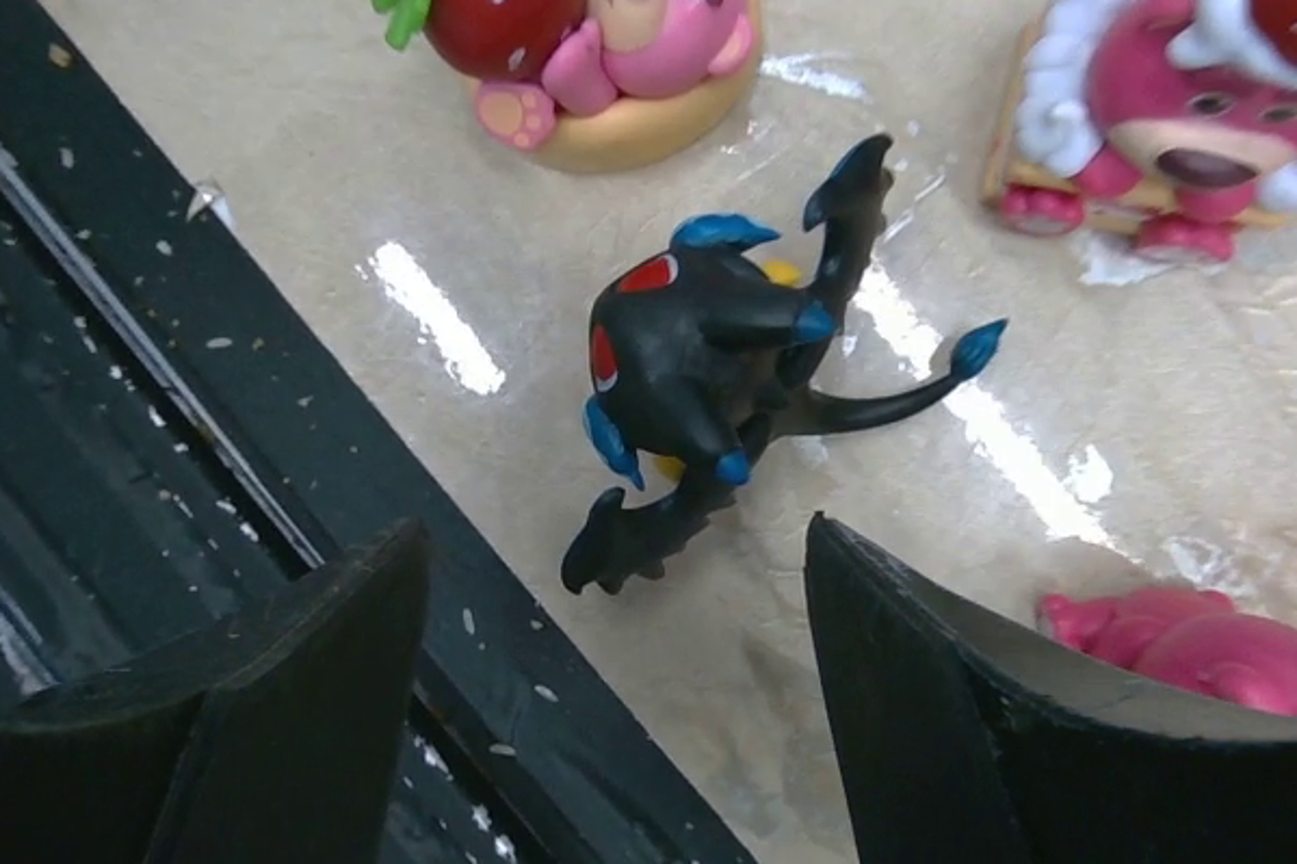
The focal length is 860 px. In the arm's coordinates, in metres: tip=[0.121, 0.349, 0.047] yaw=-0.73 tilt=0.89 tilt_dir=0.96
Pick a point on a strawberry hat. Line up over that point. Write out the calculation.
Strawberry hat: at (1241, 31)
Going straight down, the gripper lands at: (613, 537)
Gap right in the image ≈ 0.089 m
Gap up in the image ≈ 0.072 m
Image right, in the arm's axes = (cos(yaw), sin(yaw)) = (cos(-0.73), sin(-0.73)) = (0.745, -0.667)
Image up, in the arm's axes = (-sin(yaw), cos(yaw)) = (0.667, 0.745)
Move = gap right * image right + gap up * image up = 0.089 * (0.745, -0.667) + 0.072 * (0.667, 0.745) = (0.114, -0.006) m
Goal = tip + move = (0.121, 0.349) + (0.114, -0.006) = (0.235, 0.343) m
Length of the move = sqrt(0.114^2 + (-0.006)^2) = 0.114 m
Lined up already (within 0.02 m)? 0.114 >= 0.02, so no
